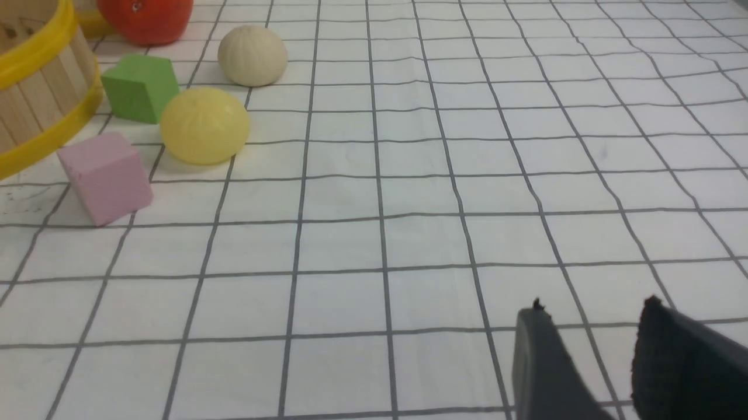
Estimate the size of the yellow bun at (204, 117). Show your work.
Actual size ≈ 4.9 cm
Endpoints: (204, 87), (204, 164)
Apparent size = 164 - 87 = 77 px
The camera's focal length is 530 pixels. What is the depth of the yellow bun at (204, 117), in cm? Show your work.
Distance from the camera = focal length × actual size / apparent size = 530 × 4.9 / 77 = 33.7 cm
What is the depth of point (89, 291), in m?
0.269
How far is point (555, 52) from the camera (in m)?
0.466
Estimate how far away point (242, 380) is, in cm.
23.4
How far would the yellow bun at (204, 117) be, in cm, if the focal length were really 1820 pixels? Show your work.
Distance from the camera = focal length × actual size / apparent size = 1820 × 4.9 / 77 = 115.8 cm
